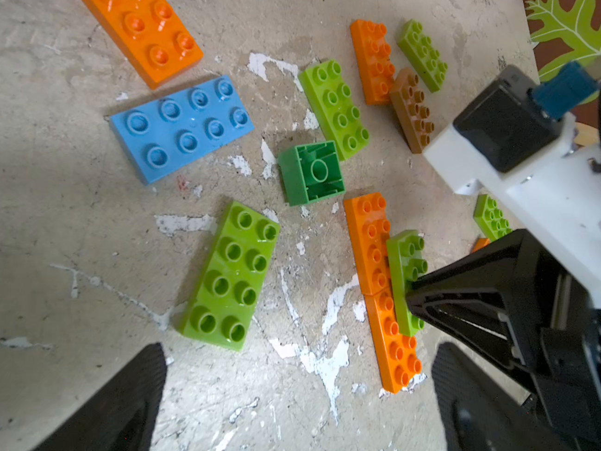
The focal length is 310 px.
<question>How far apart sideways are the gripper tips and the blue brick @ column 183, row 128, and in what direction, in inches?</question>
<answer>My estimate is 2.3 inches left.</answer>
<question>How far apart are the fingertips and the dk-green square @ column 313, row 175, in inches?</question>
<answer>It's 4.1 inches.</answer>
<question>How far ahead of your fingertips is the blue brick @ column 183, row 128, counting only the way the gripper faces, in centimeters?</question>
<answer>Close to 8.5 centimeters.</answer>
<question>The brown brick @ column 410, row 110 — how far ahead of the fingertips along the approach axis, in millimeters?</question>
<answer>About 192 millimeters.</answer>
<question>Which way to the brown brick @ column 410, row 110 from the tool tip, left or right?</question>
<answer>Pretty sure it's right.</answer>
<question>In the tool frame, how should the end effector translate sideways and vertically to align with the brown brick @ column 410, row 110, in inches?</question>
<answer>The gripper should go 3.5 inches right and 1.0 inches up.</answer>
